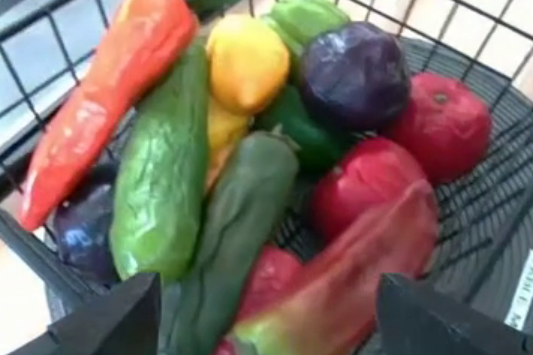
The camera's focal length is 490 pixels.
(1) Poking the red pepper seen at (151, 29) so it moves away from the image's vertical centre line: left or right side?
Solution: right
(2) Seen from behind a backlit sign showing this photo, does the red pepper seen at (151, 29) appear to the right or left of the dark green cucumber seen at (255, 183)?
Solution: right
